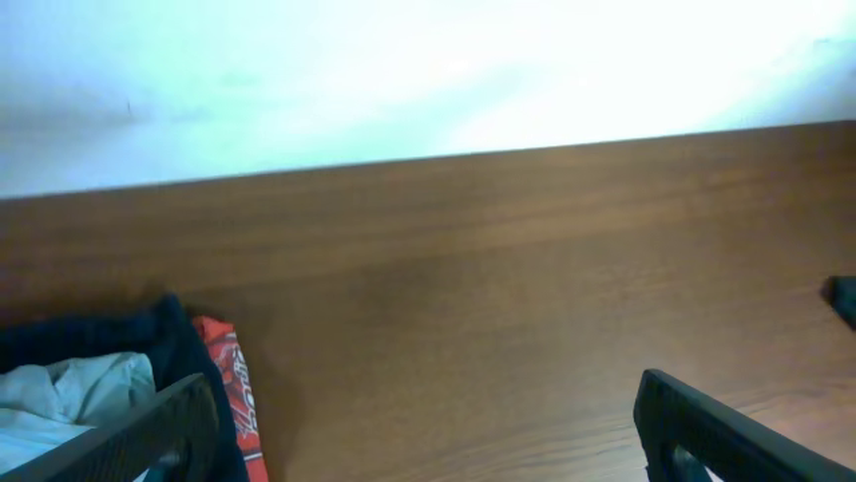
(1) How far must the end effector move forward until its tips are level with the cloth @ x=218, y=335?
[A] 29.3 cm
[B] 20.2 cm
[C] 42.4 cm
[D] 61.3 cm
Solution: [A] 29.3 cm
(2) Measured only along the gripper's pointing direction, how far away from the fingertips is the dark garment @ x=155, y=332?
[A] 92.8 cm
[B] 27.2 cm
[C] 171.3 cm
[D] 50.3 cm
Solution: [B] 27.2 cm
(3) is the dark garment @ x=155, y=332 more right than the gripper fingers
[A] No
[B] Yes
Solution: [A] No
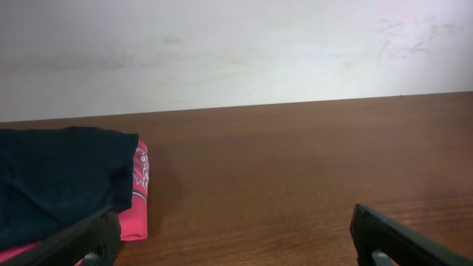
(4) How far must the end effector move forward until its tips are level with the dark garment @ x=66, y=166?
[A] 15.4 cm
[B] 26.8 cm
Solution: [A] 15.4 cm
(5) is the dark garment more right than the gripper fingers
[A] Yes
[B] No
Solution: [B] No
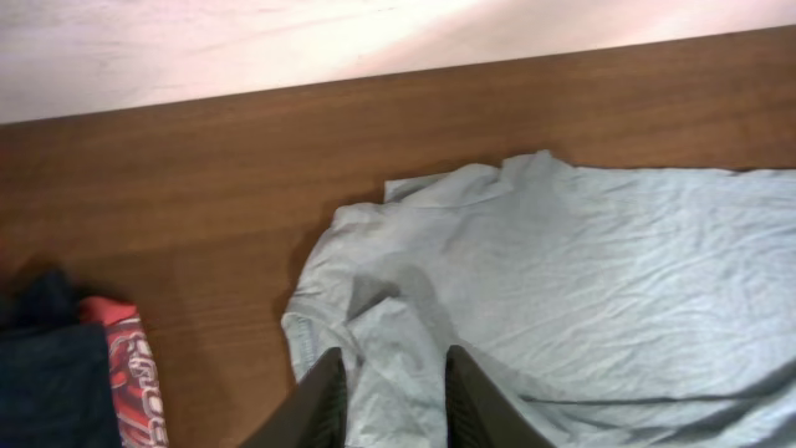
(6) How far must the end effector move forward until its tips are level with the cloth @ x=603, y=278?
[A] 105.2 cm
[B] 52.9 cm
[C] 26.6 cm
Solution: [C] 26.6 cm
(7) is the cloth @ x=603, y=278 more right than the gripper fingers
[A] No
[B] Yes
Solution: [B] Yes
